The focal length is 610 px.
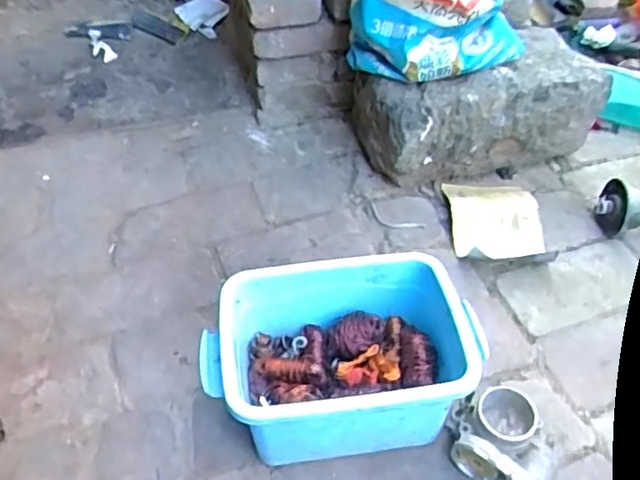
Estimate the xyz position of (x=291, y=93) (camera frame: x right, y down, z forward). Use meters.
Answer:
(-0.050, -0.257, 1.076)

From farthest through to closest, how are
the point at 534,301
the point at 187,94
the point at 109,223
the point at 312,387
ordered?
1. the point at 187,94
2. the point at 109,223
3. the point at 534,301
4. the point at 312,387

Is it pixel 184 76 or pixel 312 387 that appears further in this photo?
pixel 184 76

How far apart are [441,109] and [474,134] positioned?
0.08 metres

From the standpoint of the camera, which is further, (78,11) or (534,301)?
(78,11)

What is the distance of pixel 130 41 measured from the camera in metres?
1.26

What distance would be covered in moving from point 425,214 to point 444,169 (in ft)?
0.26

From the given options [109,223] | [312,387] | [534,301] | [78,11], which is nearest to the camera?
[312,387]

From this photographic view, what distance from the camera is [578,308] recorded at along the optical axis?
84.4 centimetres

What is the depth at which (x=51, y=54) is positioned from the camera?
1.26 m

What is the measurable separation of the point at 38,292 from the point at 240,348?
0.34 meters

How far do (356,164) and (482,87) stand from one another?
0.25m

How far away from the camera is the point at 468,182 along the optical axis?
1011mm

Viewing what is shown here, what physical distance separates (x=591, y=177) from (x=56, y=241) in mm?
863

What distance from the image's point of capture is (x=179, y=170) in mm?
1057

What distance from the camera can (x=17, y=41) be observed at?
1263 mm

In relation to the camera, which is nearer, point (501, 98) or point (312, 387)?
point (312, 387)

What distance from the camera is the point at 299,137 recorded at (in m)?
1.09

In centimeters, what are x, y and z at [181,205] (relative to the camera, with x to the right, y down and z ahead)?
(-22.2, -5.5, 98.6)

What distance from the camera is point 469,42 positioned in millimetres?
875

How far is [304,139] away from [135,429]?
21.98 inches

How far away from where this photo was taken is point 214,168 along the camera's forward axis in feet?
3.49

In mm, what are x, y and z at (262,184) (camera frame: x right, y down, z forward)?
(-95, -91, 1015)
